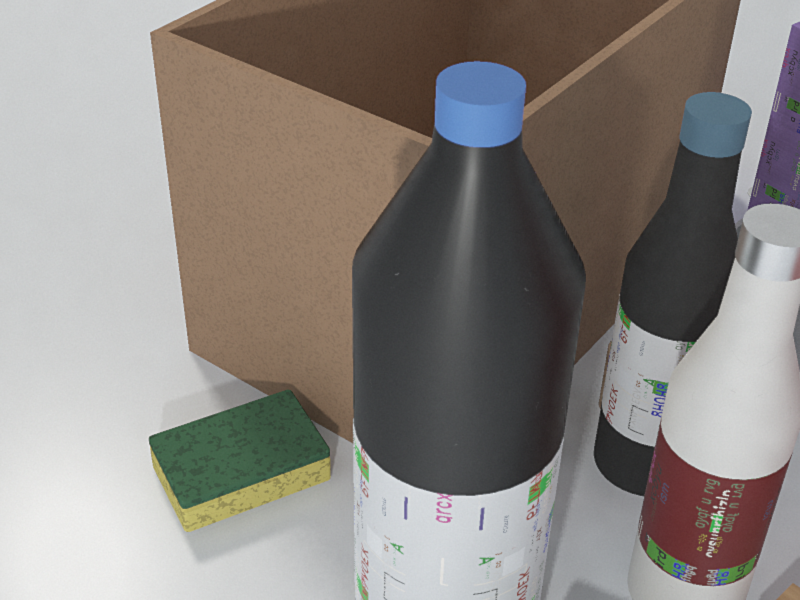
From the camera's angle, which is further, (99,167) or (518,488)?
(99,167)

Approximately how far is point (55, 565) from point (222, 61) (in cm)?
27.5

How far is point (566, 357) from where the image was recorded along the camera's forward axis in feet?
1.48

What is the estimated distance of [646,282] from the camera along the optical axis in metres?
0.60

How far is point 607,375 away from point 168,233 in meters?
0.36

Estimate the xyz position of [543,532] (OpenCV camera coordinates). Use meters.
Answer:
(0.061, 0.099, 0.515)

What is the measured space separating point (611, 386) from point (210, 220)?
0.788 ft

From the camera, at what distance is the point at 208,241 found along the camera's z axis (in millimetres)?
691

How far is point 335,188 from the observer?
0.60 m

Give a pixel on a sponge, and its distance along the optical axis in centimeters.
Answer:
(239, 459), 65.9 centimeters

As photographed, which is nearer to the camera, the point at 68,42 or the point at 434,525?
the point at 434,525

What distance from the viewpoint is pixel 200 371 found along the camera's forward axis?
0.75 metres

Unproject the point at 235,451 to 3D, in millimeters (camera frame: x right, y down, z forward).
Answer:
(-90, 83, 664)

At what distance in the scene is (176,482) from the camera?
2.117ft

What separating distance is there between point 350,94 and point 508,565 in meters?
0.38

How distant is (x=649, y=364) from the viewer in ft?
2.03

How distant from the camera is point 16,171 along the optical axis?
3.026 ft

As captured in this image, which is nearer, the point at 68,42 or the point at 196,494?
the point at 196,494
